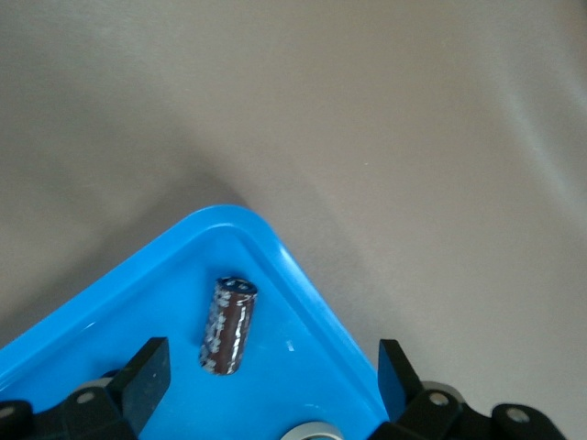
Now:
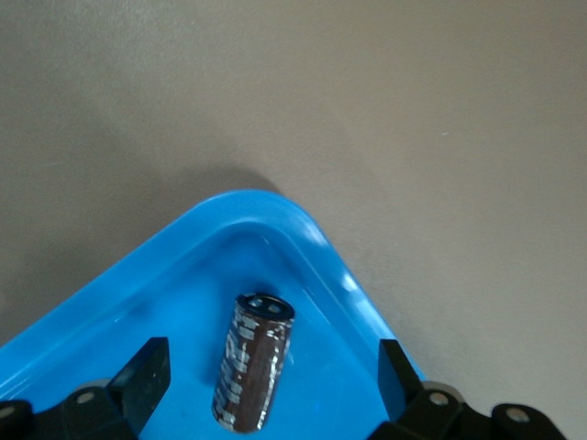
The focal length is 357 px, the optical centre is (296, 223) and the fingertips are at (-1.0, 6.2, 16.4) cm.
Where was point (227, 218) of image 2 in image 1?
[210, 223]
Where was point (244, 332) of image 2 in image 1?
[221, 302]
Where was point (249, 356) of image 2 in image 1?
[225, 318]
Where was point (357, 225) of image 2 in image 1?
[304, 229]
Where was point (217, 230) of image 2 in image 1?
[202, 232]
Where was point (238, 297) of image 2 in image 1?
[218, 279]
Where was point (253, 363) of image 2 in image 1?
[228, 323]
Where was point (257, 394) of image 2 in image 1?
[231, 346]
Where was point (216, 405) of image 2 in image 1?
[201, 356]
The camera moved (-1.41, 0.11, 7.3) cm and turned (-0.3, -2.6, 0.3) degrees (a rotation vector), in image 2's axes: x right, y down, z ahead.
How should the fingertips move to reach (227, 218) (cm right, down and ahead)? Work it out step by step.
Same point in image 1: (210, 223)
Lens distortion: small
Corrected for the turn = (210, 223) rotated by (0.3, 2.6, -0.3) degrees = (227, 222)
Parallax in y = 222 − 218 = 4 px, too small to triangulate
Estimated depth ≈ 14.4 cm
Right of the camera = (x − centre x) × depth ÷ focal length = (227 − 296) × 14.4 ÷ 357 = -2.8 cm
Down from the camera = (y − centre y) × depth ÷ focal length = (218 − 223) × 14.4 ÷ 357 = -0.2 cm
From the fingertips = (right, down, depth) − fingertips = (-2.8, -0.2, 14.4) − (-1.0, 6.2, 16.4) = (-1.8, -6.4, -2.0) cm
If I closed now, would that point be between the fingertips? no
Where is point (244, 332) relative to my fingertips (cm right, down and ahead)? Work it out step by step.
Same point in image 1: (221, 302)
Lens distortion: small
Corrected for the turn = (221, 302) rotated by (0.3, 2.6, -0.3) degrees = (238, 300)
Parallax in y = 300 − 332 = -32 px
Pixels from centre = 300 − 223 = 77 px
Depth = (focal length × move down − pixels from centre × move ahead) ÷ parallax = (357 × 0.11 − 77 × 7.3) ÷ (-32) = (39.27 − 562.1) ÷ (-32) = -522.83 ÷ (-32) = 16.3 cm
Right of the camera = (x − centre x) × depth ÷ focal length = (244 − 296) × 16.3 ÷ 357 = -2.4 cm
Down from the camera = (y − centre y) × depth ÷ focal length = (332 − 223) × 16.3 ÷ 357 = 5.0 cm
From the fingertips = (right, down, depth) − fingertips = (-2.4, 5.0, 16.3) − (-1.0, 6.2, 16.4) = (-1.4, -1.2, -0.1) cm
If I closed now, would that point be between the fingertips? maybe
